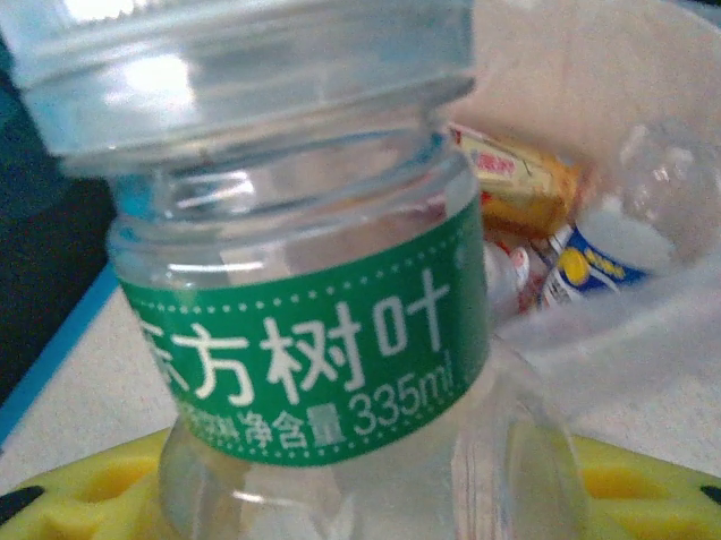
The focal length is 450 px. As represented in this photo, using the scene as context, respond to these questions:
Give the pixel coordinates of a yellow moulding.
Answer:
[633,485]

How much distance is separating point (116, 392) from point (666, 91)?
68.1 cm

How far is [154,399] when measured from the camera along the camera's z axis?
22.85 inches

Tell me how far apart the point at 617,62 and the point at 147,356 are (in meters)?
0.628

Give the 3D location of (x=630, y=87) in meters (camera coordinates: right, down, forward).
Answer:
(0.178, -0.120, 0.289)

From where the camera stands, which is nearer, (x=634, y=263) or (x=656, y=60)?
(x=634, y=263)

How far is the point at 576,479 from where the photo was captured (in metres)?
0.063

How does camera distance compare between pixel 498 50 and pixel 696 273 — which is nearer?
pixel 696 273

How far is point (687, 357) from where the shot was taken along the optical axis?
168mm

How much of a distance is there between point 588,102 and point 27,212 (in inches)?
28.62

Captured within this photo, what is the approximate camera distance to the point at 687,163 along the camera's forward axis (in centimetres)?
21.2

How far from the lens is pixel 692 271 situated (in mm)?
165

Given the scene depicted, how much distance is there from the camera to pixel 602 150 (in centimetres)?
34.3

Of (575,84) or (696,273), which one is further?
(575,84)

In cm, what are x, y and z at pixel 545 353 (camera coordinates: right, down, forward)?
(7.1, 3.2, 16.8)

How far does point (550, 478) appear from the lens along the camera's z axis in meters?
0.064

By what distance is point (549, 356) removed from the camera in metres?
0.167

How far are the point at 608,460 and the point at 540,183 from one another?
286 mm
